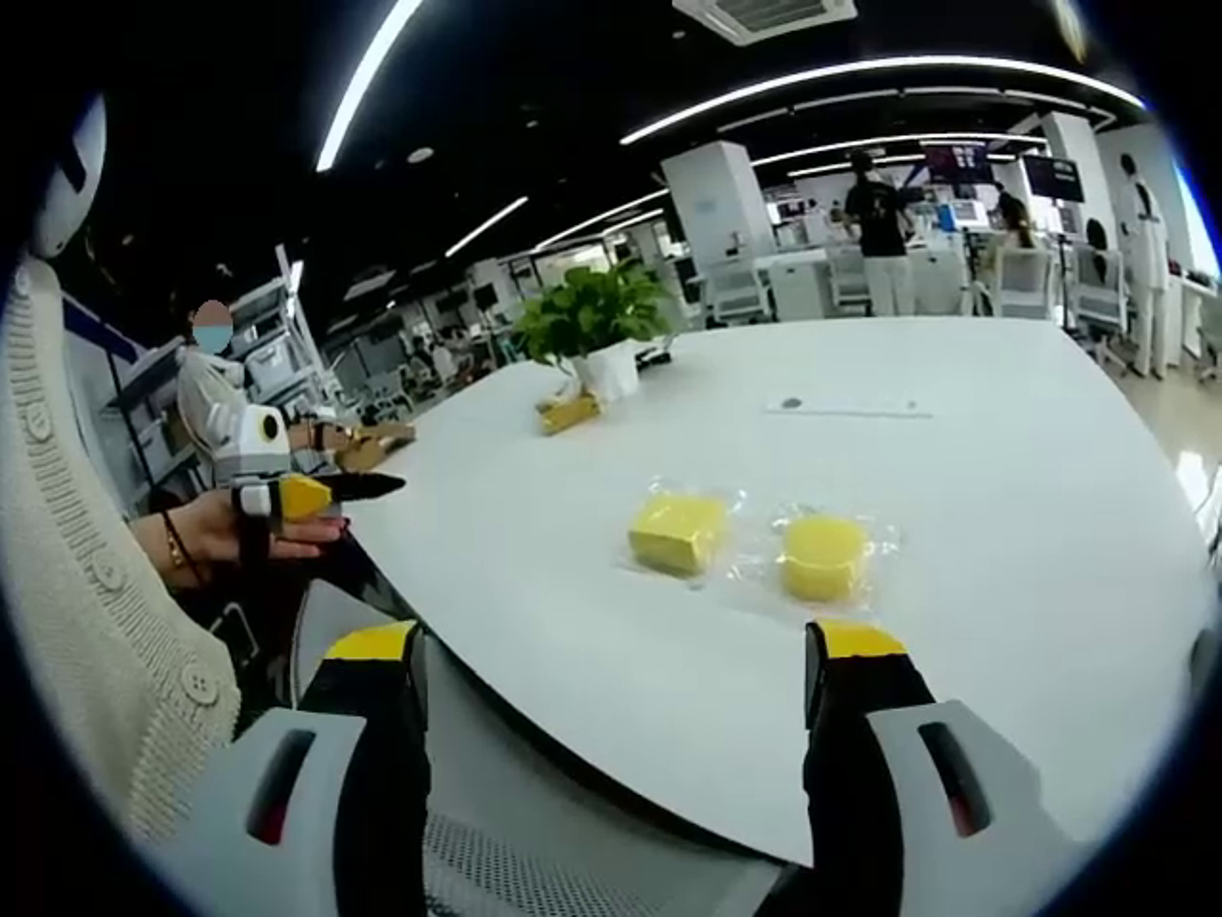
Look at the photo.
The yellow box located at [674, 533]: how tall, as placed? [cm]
4.1 cm
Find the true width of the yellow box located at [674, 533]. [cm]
9.6 cm
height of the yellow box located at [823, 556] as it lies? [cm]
4.1 cm
